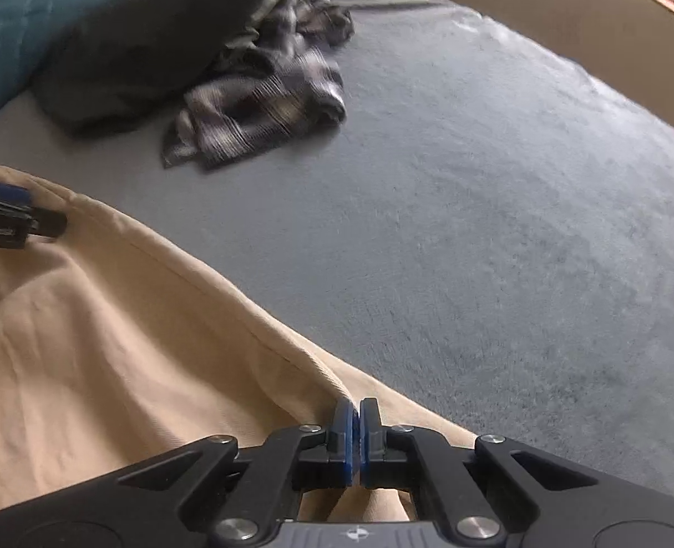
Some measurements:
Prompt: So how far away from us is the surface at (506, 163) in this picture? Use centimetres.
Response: 33.1

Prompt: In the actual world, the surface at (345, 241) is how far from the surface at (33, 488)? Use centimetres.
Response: 23.2

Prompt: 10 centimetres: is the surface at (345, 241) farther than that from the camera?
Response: Yes.

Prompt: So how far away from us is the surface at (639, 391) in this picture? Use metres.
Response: 0.219

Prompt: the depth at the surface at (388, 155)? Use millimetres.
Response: 325

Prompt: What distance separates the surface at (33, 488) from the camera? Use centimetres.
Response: 13.6

